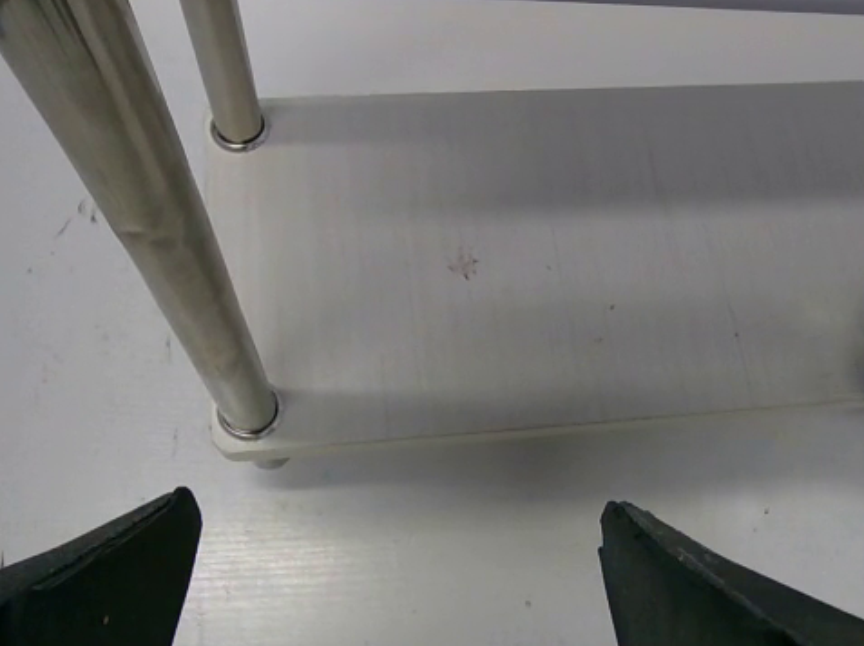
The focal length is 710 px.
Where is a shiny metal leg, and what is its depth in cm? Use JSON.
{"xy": [216, 49], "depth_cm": 31.2}
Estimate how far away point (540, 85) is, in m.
0.47
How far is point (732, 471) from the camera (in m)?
0.41
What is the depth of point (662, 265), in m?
0.37
